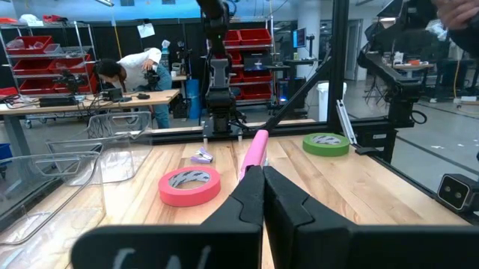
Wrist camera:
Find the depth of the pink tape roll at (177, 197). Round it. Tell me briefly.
Around 43 cm.
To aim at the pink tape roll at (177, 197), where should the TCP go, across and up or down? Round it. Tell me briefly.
Approximately 13 cm left and 19 cm down.
